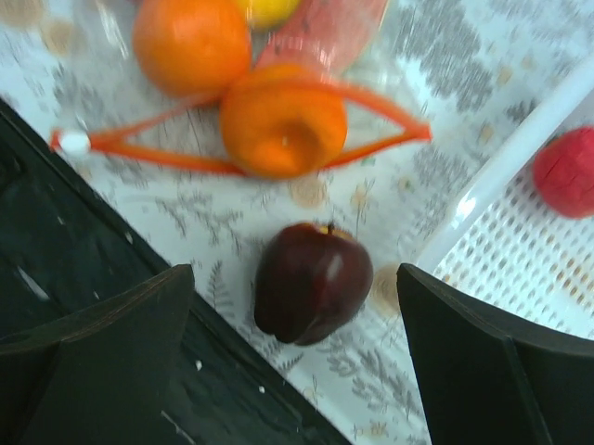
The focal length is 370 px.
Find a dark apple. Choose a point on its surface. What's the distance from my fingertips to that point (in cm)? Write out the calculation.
Where the fingertips would meet: pixel (293, 273), depth ≈ 14.9 cm
Dark apple: pixel (311, 287), depth ≈ 22.4 cm
Forward = object depth - fingertip depth = 22.4 - 14.9 = 7.5 cm
Right of the fingertips ≈ 1.0 cm
Down from the fingertips ≈ 1.8 cm
Total distance = √(forward² + right² + down²) = √(7.5² + 1.0² + 1.8²) = 7.8 cm
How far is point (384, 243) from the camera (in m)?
0.298
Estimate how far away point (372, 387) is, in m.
0.289
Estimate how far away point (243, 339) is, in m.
0.277
